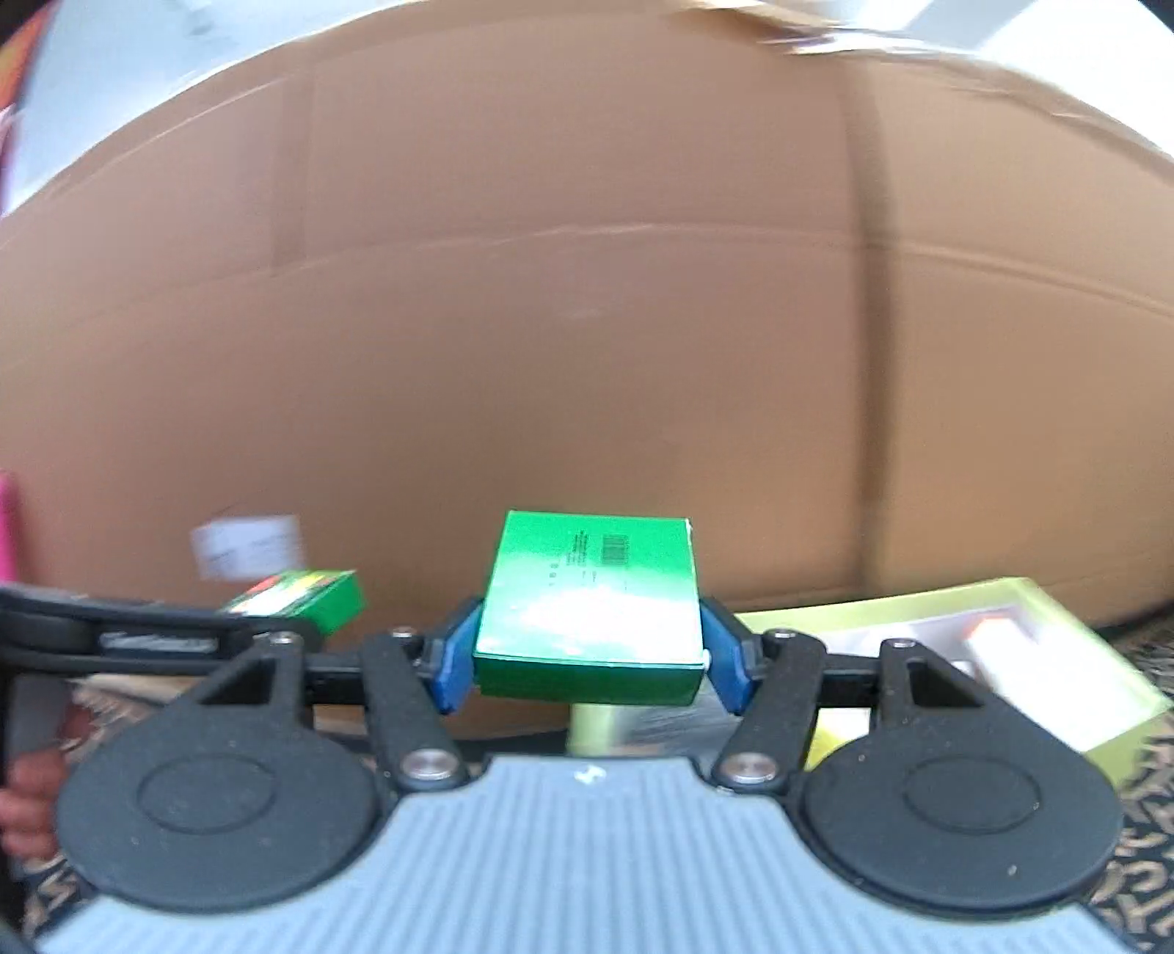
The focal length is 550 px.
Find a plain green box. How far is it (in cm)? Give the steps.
Pixel: (593, 614)
Opposite edges: (485, 603), (698, 614)
Size in pixels = sqrt((698 - 485)^2 + (614 - 603)^2) = 213 px
Actual size: about 4.6 cm
Depth = focal length * actual size / size in pixels = 550 * 4.6 / 213 = 11.9 cm
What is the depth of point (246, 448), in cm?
29.8
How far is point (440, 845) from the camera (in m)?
0.04
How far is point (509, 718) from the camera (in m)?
0.32
